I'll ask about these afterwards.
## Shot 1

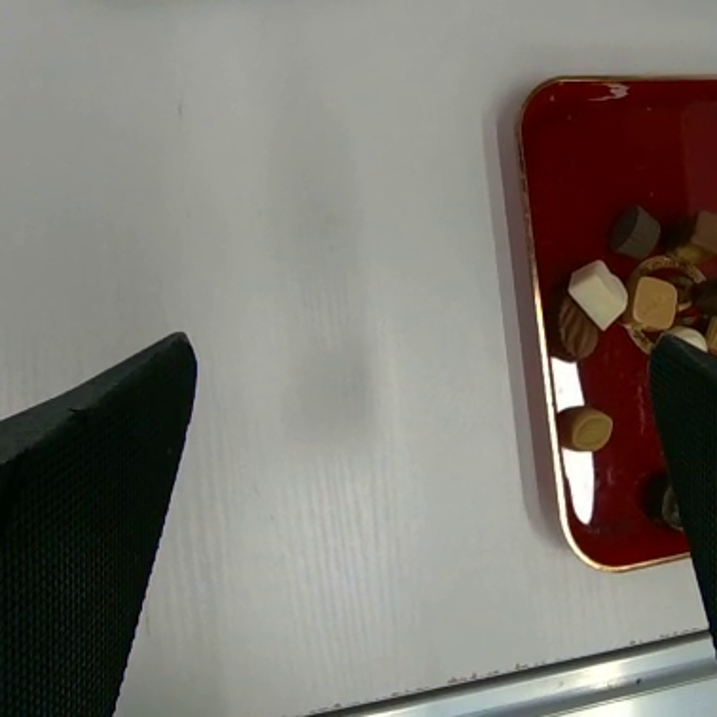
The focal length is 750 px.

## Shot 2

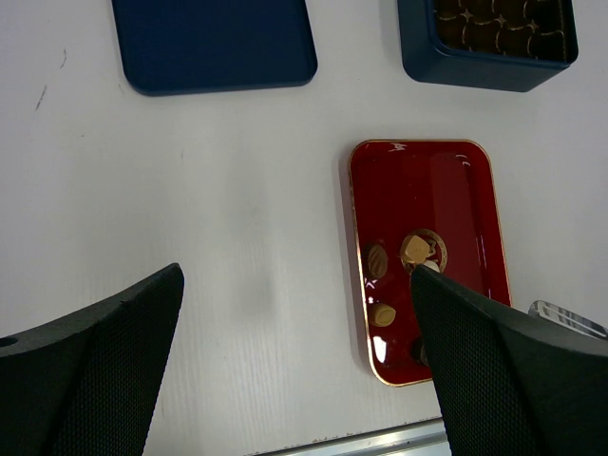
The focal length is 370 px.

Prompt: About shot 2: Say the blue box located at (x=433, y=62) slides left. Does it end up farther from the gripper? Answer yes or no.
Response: no

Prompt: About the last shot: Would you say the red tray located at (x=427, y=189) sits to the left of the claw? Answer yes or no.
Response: no

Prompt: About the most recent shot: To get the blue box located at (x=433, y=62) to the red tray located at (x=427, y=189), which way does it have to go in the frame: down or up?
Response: down

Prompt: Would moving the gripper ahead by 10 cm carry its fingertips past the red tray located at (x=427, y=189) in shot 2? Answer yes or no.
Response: no

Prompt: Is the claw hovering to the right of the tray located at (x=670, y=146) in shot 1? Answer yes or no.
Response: no

